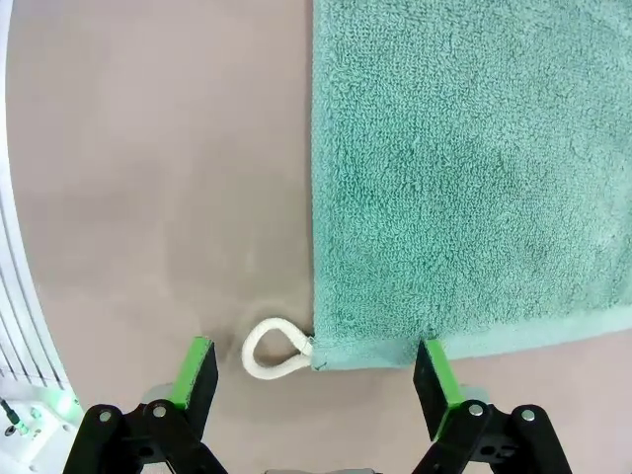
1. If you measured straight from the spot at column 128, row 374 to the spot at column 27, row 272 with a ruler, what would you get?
0.240 m.
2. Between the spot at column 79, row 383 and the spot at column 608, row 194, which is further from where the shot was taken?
The spot at column 79, row 383.
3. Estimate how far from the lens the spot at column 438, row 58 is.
0.110 m.
